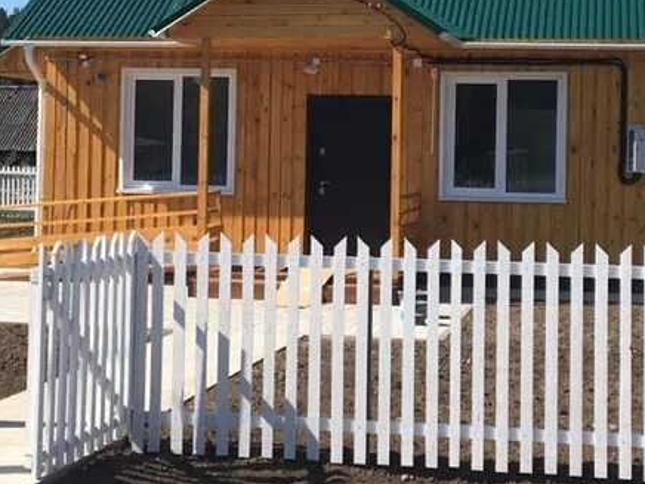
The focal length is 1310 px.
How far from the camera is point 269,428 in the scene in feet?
24.1

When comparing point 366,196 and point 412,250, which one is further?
point 366,196

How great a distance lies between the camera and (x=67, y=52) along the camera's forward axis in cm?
1639

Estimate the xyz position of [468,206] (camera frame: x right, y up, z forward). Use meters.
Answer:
(1.71, 0.43, 15.46)

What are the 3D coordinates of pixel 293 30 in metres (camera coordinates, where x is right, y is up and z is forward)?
(-0.30, 2.19, 13.47)

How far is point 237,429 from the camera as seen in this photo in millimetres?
7430

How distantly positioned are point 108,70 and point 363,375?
32.6 ft

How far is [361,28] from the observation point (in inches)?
524

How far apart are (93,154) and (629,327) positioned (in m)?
10.3

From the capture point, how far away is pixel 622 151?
15.0 m

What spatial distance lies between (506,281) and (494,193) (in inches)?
310

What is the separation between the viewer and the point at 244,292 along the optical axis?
7.45 meters

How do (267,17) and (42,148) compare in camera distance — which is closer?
(267,17)

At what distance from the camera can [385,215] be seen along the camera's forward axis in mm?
15819

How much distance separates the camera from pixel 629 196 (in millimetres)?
15122

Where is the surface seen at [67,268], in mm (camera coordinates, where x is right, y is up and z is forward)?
(-1296, -131, 6696)

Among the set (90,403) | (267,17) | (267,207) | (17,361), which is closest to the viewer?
(90,403)

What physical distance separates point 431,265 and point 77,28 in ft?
32.8

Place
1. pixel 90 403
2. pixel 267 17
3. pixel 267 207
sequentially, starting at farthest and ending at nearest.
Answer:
pixel 267 207
pixel 267 17
pixel 90 403

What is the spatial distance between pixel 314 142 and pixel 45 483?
31.7 feet

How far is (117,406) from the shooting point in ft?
24.4

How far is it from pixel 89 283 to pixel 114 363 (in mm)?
610

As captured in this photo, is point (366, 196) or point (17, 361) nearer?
point (17, 361)
